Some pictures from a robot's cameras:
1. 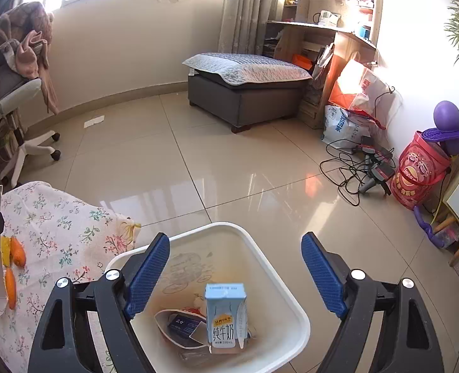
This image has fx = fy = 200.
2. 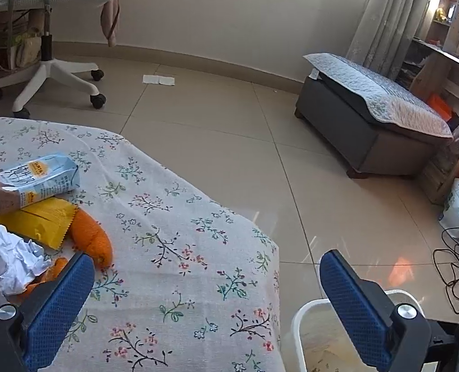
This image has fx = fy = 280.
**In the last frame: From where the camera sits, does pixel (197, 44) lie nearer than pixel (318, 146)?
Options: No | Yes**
No

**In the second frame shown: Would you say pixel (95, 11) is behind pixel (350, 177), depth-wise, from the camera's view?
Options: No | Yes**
Yes

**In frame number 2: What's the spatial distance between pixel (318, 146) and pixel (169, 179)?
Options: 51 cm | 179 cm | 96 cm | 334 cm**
96 cm

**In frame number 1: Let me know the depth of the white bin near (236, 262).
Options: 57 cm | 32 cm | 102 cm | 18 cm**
32 cm

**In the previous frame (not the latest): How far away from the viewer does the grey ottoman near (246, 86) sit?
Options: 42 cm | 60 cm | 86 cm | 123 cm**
86 cm

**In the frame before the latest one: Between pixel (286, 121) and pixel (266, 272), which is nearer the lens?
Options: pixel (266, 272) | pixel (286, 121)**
pixel (266, 272)

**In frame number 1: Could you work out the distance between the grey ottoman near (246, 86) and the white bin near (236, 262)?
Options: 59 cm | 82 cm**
82 cm

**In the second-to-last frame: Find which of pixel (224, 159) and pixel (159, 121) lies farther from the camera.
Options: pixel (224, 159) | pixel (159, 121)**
pixel (159, 121)

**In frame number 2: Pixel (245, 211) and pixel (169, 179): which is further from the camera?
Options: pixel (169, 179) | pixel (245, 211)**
pixel (245, 211)

